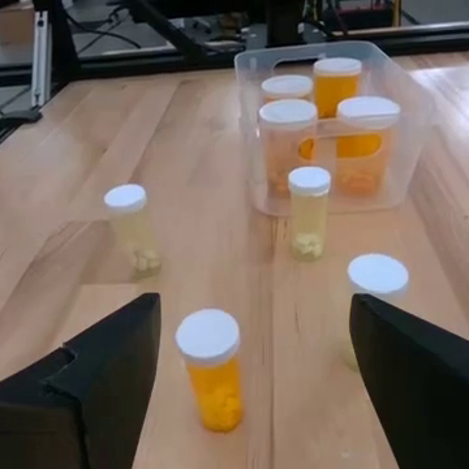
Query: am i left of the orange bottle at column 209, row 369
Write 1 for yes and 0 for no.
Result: 0
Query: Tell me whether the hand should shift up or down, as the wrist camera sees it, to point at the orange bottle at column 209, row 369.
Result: down
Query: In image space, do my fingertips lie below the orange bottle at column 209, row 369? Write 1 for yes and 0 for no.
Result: 0
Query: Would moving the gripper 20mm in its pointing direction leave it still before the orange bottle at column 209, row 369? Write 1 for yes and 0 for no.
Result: 1
